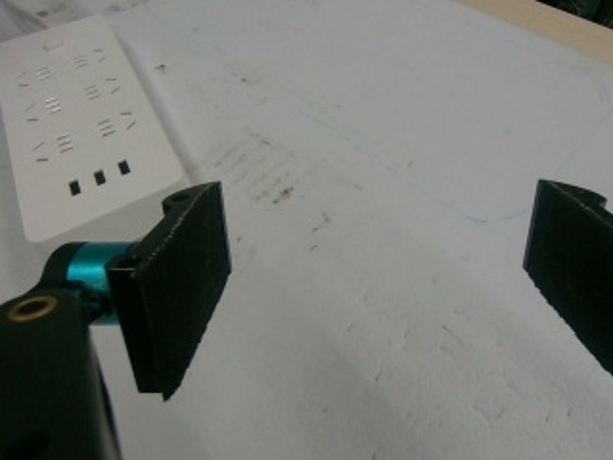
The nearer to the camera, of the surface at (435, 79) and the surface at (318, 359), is the surface at (318, 359).
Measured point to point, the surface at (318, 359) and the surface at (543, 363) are 10.6 centimeters apart.
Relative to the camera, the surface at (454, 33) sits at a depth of 34.6 centimeters.
